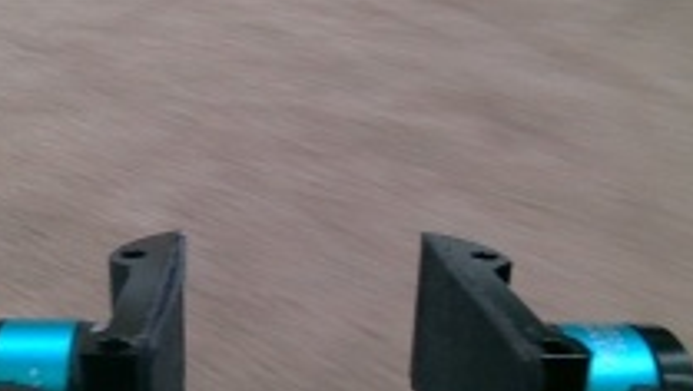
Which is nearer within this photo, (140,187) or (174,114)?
(140,187)

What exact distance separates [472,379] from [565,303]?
13.9cm

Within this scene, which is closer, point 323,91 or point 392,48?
point 323,91

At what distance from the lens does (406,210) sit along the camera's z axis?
9.33 inches

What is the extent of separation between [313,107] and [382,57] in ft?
0.14

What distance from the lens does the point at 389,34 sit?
307 millimetres

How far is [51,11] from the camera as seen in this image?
299 millimetres

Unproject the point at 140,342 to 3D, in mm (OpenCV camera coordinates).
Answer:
(-21, 15, 71)

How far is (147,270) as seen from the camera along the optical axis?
0.292 feet

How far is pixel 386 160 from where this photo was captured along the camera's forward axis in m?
0.25

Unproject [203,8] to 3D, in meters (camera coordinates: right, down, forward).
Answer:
(-0.062, -0.080, 0.310)

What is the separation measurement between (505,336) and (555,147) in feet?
0.65

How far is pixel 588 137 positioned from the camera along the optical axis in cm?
27.2

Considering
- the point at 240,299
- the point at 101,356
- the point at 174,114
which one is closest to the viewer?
the point at 101,356

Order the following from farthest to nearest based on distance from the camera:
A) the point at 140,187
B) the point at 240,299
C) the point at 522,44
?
the point at 522,44, the point at 140,187, the point at 240,299

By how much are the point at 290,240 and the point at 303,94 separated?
73mm

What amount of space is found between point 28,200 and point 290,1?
5.91 inches

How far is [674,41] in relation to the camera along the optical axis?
0.32 meters

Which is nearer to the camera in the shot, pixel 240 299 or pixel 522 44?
pixel 240 299

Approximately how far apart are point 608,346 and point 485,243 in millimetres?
149

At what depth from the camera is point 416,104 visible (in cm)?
27.6

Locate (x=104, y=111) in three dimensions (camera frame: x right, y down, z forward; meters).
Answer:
(-0.089, -0.031, 0.257)

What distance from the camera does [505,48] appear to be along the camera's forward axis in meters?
0.31
